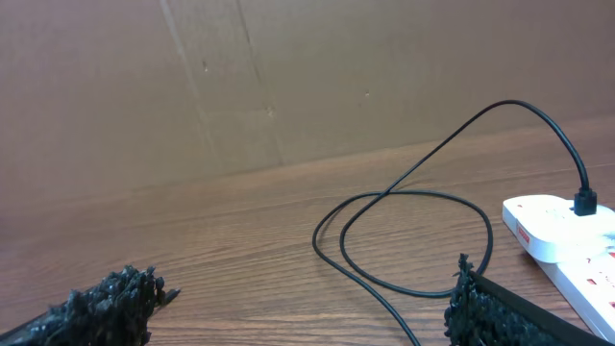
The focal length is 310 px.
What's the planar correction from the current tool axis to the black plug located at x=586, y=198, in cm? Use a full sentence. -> The alignment correction needed for the black plug located at x=586, y=198 in the gripper's own frame is 23.0 cm to the right and 5.4 cm down.
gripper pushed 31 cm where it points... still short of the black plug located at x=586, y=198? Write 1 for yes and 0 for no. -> 0
